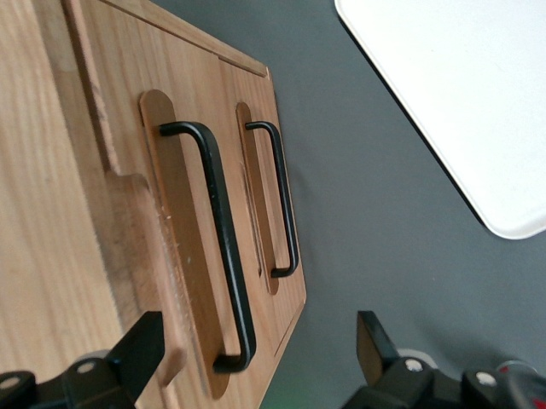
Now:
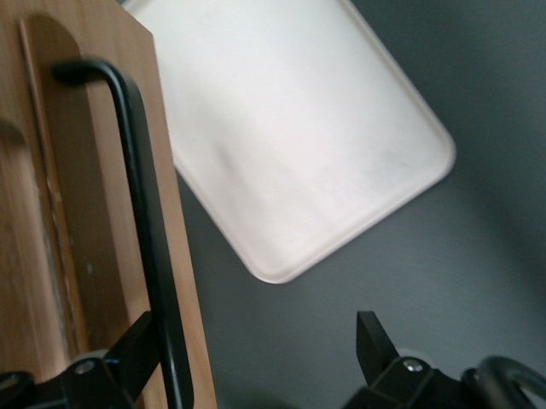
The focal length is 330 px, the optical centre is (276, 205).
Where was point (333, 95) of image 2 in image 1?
out of view
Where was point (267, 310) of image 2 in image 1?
[494, 264]
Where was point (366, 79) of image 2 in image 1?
out of view
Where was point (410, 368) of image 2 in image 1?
on the gripper
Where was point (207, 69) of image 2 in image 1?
[458, 14]
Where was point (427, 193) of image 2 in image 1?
out of view
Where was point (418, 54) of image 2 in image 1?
out of view
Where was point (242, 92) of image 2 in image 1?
[498, 38]
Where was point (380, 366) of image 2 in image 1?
on the gripper
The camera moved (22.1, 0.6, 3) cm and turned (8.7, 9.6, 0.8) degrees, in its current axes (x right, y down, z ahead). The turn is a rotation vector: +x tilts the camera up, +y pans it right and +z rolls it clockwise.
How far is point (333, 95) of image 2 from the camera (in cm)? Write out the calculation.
In image 1: out of view, so can't triangulate
Estimated depth ≈ 37.9 cm
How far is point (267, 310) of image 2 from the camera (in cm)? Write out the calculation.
In image 1: (494, 264)
Lens distortion: small
Corrected for the turn = (494, 264) rotated by (-8.7, -9.6, -0.8) degrees = (429, 307)
Shift in x = 429 - 267 = 162 px
Pixels from centre = 429 - 276 = 153 px
Depth = (focal length × move right - pixels from centre × move ahead) / shift = (330 × 22.1 - 153 × 3) / 162 = (7293 - 459) / 162 = 6834 / 162 = 42.2 cm
